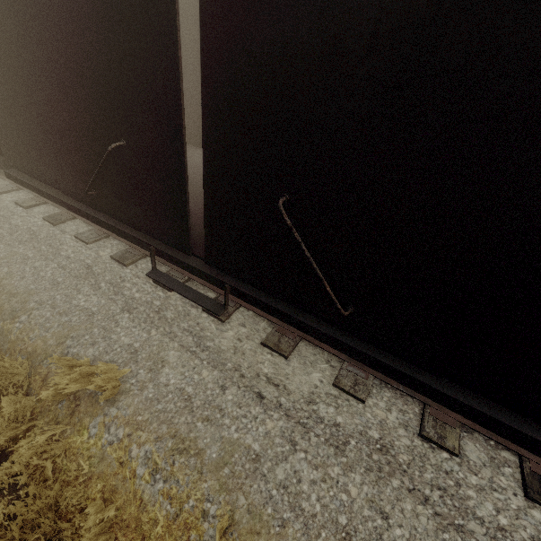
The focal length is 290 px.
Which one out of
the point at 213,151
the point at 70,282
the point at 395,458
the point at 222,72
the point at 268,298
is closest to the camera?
the point at 222,72

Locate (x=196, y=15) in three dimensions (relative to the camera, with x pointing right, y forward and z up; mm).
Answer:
(-1377, 5236, 4718)

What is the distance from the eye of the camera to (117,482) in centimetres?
295

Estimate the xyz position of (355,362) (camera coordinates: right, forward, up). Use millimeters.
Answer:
(1105, 3735, -1194)

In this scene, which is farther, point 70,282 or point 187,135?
point 187,135

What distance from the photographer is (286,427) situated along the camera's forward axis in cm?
322

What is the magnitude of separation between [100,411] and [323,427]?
2.51m

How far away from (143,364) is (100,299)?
1483 mm

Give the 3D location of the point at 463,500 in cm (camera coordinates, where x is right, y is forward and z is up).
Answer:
(184, 277, -219)

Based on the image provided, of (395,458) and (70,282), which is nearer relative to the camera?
(395,458)

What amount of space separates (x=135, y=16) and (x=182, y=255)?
6.70 ft

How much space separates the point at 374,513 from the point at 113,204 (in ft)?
14.0

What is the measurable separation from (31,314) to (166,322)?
1.90 meters

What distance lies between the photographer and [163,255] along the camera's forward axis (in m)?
3.25

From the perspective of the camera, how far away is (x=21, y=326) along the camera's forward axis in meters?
3.98

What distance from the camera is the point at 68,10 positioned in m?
2.44

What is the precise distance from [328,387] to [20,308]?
4.45 meters

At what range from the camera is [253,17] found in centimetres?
173

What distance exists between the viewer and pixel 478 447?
10.3ft

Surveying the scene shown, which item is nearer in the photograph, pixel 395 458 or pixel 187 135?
pixel 395 458

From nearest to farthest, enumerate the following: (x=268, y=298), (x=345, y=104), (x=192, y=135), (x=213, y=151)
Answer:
(x=345, y=104)
(x=213, y=151)
(x=268, y=298)
(x=192, y=135)

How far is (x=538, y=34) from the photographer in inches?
47.4

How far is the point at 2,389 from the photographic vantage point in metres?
3.43
